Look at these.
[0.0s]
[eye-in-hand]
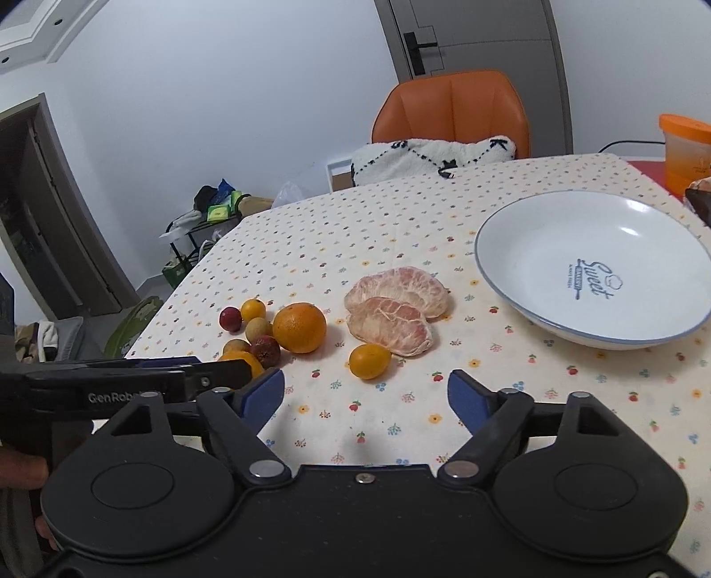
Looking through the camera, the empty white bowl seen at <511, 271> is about 24.7 cm away.
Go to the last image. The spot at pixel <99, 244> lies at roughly 199.5 cm from the camera.
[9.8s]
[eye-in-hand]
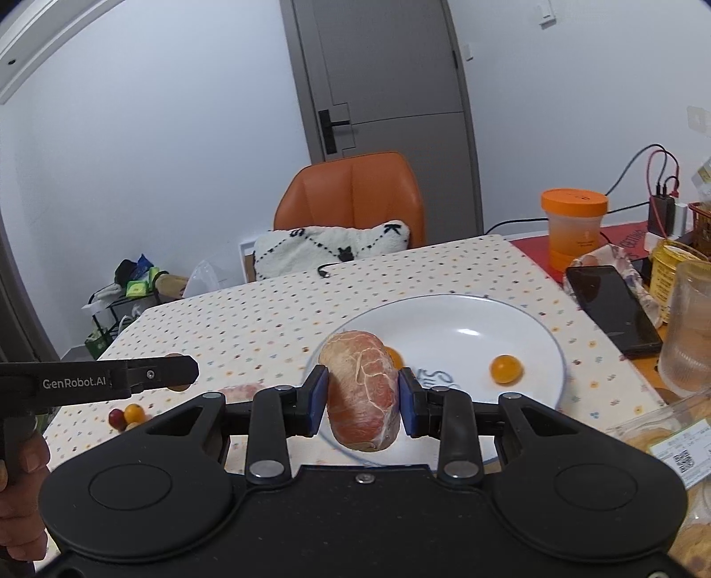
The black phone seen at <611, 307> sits 28.8 cm from the camera.
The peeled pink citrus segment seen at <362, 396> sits 12.3 cm from the camera.
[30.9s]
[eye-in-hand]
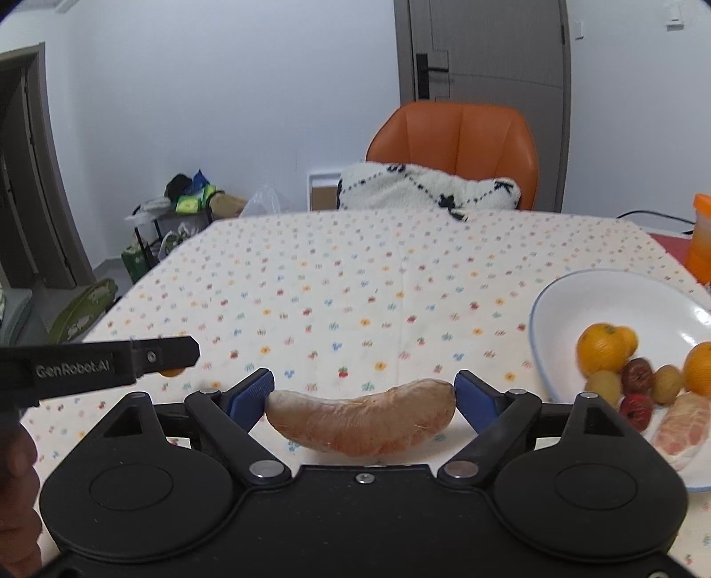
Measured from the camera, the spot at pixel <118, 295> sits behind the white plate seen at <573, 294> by 161.9 cm.
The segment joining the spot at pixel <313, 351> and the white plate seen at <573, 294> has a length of 20.6 cm.
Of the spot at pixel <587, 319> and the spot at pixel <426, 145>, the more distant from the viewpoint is the spot at pixel <426, 145>.
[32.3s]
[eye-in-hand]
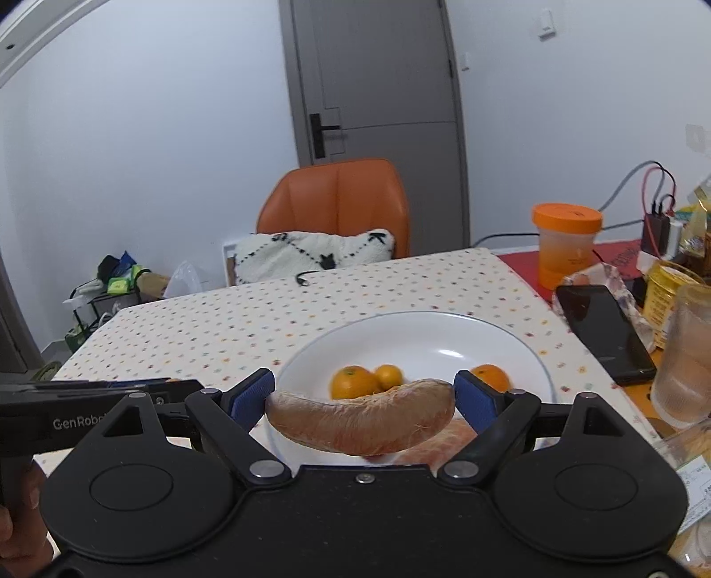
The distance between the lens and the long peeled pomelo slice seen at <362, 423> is 11.3 cm.
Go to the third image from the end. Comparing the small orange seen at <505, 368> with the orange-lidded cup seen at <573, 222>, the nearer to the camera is the small orange.
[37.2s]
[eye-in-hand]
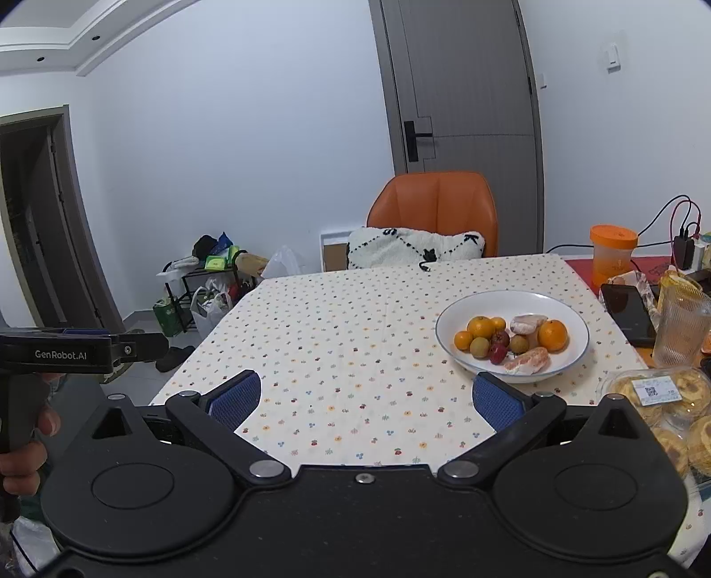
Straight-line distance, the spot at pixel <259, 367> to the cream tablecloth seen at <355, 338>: 15.2 cm.
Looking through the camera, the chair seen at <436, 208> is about 114.7 cm away.
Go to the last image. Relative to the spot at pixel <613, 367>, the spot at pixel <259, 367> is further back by 13.5 cm.
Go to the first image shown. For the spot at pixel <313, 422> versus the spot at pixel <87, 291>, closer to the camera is the spot at pixel <313, 422>.
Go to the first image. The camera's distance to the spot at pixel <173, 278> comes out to 206.0 cm.
